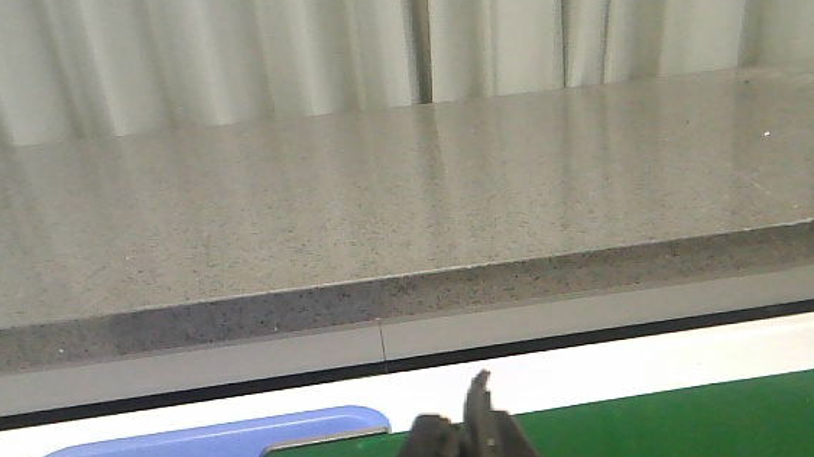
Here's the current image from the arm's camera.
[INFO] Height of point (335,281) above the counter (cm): 0.0
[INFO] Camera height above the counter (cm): 25.5
